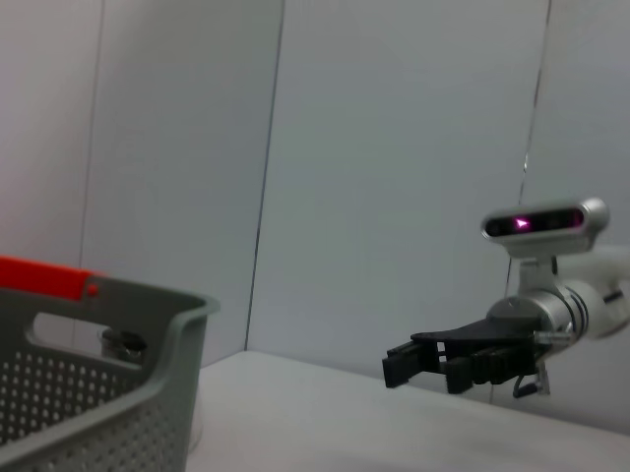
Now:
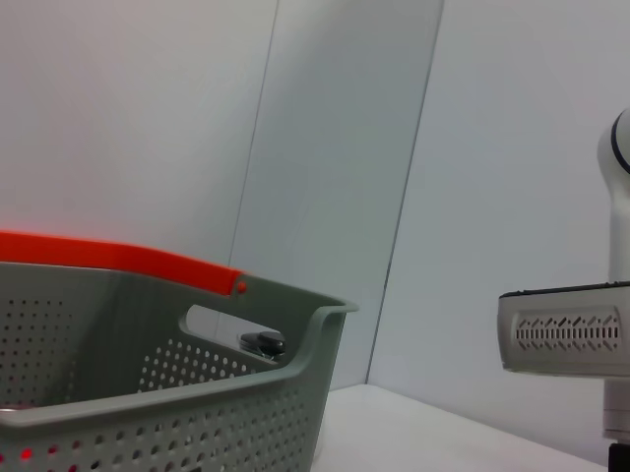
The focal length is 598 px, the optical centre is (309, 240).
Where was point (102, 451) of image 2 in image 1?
out of view
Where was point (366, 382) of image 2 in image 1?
[245, 348]
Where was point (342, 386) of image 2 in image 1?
[220, 358]
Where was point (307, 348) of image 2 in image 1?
[166, 362]
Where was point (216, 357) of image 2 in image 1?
[72, 367]
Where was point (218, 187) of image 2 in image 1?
[57, 173]
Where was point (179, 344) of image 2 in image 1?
[29, 357]
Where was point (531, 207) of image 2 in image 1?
[387, 164]
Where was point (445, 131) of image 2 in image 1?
[301, 91]
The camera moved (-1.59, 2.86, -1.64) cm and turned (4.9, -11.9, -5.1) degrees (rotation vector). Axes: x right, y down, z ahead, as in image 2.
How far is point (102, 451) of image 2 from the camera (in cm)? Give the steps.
Match in image 1: out of view, so can't triangulate
Depth by eye ≈ 24.6 cm
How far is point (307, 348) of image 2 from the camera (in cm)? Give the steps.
Match in image 1: (166, 362)
Lens distortion: small
With the camera's turn undone = (166, 362) rotated by (-4.9, 11.9, 5.1) degrees = (279, 404)
Parallax in y = 404 − 348 = 56 px
Pixels from centre = 404 − 240 = 164 px
Depth = (focal length × move down − pixels from centre × move ahead) / parallax = (598 × 2.86 − 164 × (-1.64)) / 56 = (1710.28 − (-268.96)) / 56 = 1979.24 / 56 = 35.3 cm
